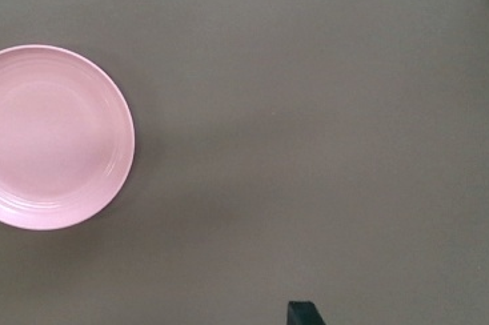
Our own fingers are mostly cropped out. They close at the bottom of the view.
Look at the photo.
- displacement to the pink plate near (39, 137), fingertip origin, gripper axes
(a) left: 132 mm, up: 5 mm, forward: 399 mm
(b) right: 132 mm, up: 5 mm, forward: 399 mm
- a
